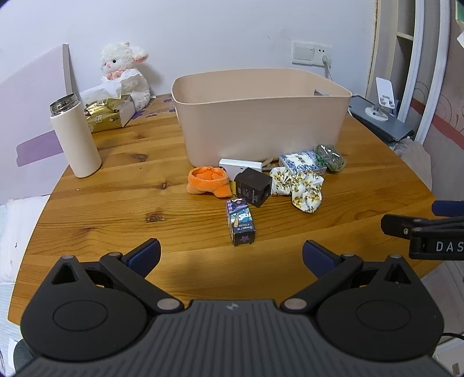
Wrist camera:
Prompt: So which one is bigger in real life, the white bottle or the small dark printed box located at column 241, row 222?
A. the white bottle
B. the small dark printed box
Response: A. the white bottle

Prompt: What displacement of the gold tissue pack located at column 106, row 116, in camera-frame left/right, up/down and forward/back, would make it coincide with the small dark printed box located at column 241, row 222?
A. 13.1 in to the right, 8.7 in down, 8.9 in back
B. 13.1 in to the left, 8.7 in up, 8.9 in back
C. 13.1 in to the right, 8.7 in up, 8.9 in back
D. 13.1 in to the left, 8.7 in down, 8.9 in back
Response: A. 13.1 in to the right, 8.7 in down, 8.9 in back

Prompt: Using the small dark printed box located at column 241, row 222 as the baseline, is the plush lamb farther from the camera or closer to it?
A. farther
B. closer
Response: A. farther

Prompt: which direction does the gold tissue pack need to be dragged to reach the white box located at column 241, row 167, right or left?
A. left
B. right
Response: B. right

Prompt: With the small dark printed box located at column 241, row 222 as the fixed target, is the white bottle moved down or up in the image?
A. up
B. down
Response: B. down

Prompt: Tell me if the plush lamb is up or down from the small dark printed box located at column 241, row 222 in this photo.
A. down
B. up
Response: B. up

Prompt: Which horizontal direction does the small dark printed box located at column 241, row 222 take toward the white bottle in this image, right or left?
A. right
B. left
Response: B. left

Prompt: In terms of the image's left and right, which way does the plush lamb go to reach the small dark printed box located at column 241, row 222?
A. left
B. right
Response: B. right

